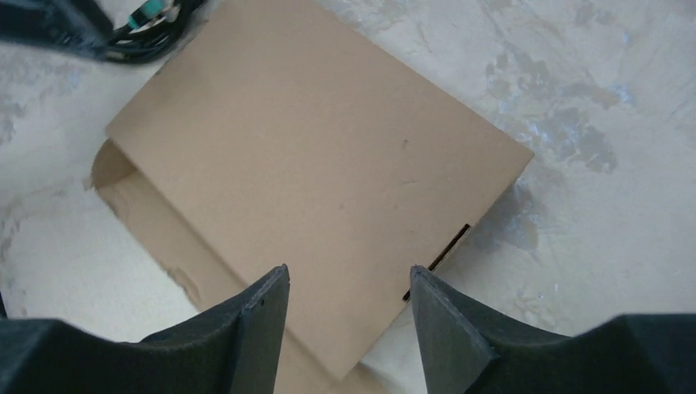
estimated 3D distance, the point at x=157, y=272 to the point at x=96, y=329 (metres): 0.075
estimated 3D distance, the point at x=678, y=301 to the point at x=508, y=268 (metres): 0.111
estimated 3D distance, the point at x=328, y=159 to the point at x=573, y=160 (metres): 0.187
